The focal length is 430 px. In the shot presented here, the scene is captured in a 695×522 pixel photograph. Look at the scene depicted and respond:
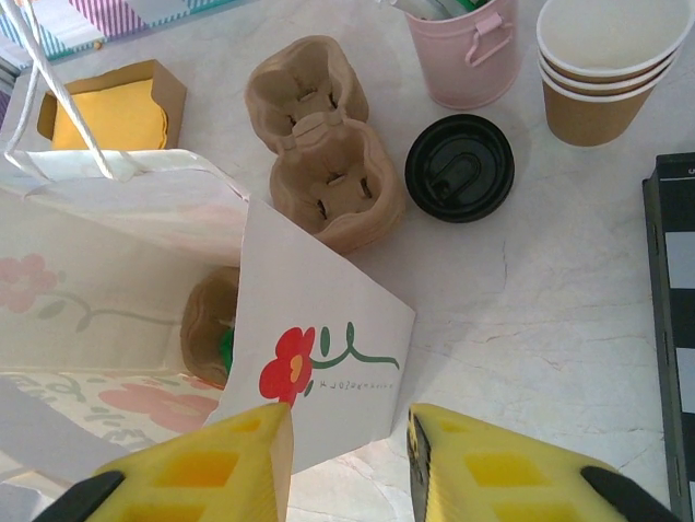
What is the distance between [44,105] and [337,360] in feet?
2.055

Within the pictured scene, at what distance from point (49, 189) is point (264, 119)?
8.75 inches

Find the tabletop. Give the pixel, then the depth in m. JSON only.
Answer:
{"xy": [522, 283], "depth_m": 0.362}

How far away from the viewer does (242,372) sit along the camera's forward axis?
15.5 centimetres

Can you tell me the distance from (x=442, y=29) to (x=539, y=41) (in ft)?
0.256

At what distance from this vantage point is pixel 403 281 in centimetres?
40.0

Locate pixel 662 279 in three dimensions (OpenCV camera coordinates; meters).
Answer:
(0.220, 0.013, 0.299)

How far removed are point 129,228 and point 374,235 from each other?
189mm

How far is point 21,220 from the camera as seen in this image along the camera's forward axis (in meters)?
0.270

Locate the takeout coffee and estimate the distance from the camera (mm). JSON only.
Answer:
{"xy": [459, 169], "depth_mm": 381}

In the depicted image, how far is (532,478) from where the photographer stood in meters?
0.064

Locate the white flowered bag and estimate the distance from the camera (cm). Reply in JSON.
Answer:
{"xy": [129, 229], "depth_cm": 31.8}

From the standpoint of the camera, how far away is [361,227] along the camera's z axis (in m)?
0.341

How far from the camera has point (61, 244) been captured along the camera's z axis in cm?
29.9

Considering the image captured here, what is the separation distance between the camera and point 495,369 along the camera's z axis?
35.1 cm

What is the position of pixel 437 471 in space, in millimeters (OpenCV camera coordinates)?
(14, 32, 65)

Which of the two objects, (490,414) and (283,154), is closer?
(490,414)

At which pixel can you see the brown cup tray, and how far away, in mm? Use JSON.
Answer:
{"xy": [320, 147], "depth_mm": 381}

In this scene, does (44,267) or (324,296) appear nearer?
(324,296)

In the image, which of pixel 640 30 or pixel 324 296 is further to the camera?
pixel 640 30

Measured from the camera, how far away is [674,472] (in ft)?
0.910
